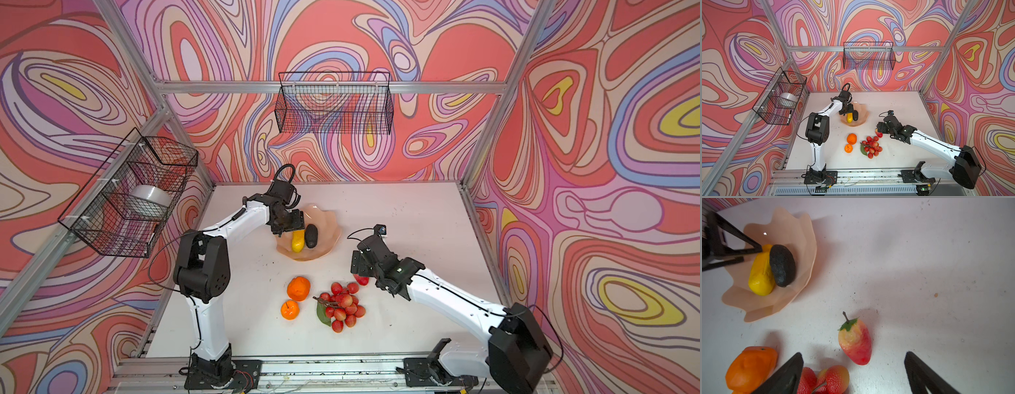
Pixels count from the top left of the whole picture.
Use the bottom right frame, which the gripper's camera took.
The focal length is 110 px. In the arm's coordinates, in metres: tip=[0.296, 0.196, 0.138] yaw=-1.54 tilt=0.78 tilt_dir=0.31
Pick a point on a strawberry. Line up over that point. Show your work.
Strawberry: pixel (855, 343)
Going straight down, the gripper lands at: (865, 344)
Offset right in the image: about -0.016 m
Offset up in the image: about 0.001 m
Image right, in the arm's axes = (cos(yaw), sin(yaw)) = (cos(-1.54), sin(-1.54)) = (0.031, -1.000)
Image up, in the arm's axes = (-sin(yaw), cos(yaw)) = (1.000, 0.031)
Move = offset right * image right + offset up * image up = -0.016 * (0.031, -1.000) + 0.001 * (1.000, 0.031) = (0.001, 0.016) m
Goal = tip + move = (0.296, 0.196) + (0.001, 0.016) = (0.297, 0.212) m
Distance to move = sqrt(0.001^2 + 0.016^2) = 0.016 m
Lined up already (within 0.02 m)? 0.016 < 0.02, so yes
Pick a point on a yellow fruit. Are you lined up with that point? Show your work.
Yellow fruit: pixel (760, 274)
Going straight down, the gripper lands at: (865, 344)
Offset right in the image: about -0.233 m
Offset up in the image: about 0.133 m
Image right, in the arm's axes = (cos(yaw), sin(yaw)) = (cos(-1.54), sin(-1.54)) = (0.031, -1.000)
Image up, in the arm's axes = (-sin(yaw), cos(yaw)) = (1.000, 0.031)
Move = offset right * image right + offset up * image up = -0.233 * (0.031, -1.000) + 0.133 * (1.000, 0.031) = (0.126, 0.237) m
Goal = tip + move = (0.296, 0.196) + (0.126, 0.237) = (0.422, 0.433) m
Distance to move = sqrt(0.126^2 + 0.237^2) = 0.268 m
Lined up (within 0.02 m)? 0.268 >= 0.02, so no
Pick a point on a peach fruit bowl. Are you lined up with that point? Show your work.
Peach fruit bowl: pixel (796, 231)
Going straight down, the gripper lands at: (865, 344)
Offset right in the image: about -0.170 m
Offset up in the image: about 0.246 m
Image right, in the arm's axes = (cos(yaw), sin(yaw)) = (cos(-1.54), sin(-1.54)) = (0.031, -1.000)
Image up, in the arm's axes = (-sin(yaw), cos(yaw)) = (1.000, 0.031)
Move = offset right * image right + offset up * image up = -0.170 * (0.031, -1.000) + 0.246 * (1.000, 0.031) = (0.241, 0.178) m
Goal = tip + move = (0.296, 0.196) + (0.241, 0.178) = (0.537, 0.374) m
Distance to move = sqrt(0.241^2 + 0.178^2) = 0.300 m
Lined up (within 0.02 m)? 0.300 >= 0.02, so no
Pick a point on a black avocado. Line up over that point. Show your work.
Black avocado: pixel (782, 266)
Going straight down, the gripper lands at: (865, 344)
Offset right in the image: about -0.189 m
Offset up in the image: about 0.154 m
Image right, in the arm's axes = (cos(yaw), sin(yaw)) = (cos(-1.54), sin(-1.54)) = (0.031, -1.000)
Image up, in the arm's axes = (-sin(yaw), cos(yaw)) = (1.000, 0.031)
Move = offset right * image right + offset up * image up = -0.189 * (0.031, -1.000) + 0.154 * (1.000, 0.031) = (0.148, 0.194) m
Goal = tip + move = (0.296, 0.196) + (0.148, 0.194) = (0.444, 0.390) m
Distance to move = sqrt(0.148^2 + 0.194^2) = 0.244 m
Lined up already (within 0.02 m)? 0.244 >= 0.02, so no
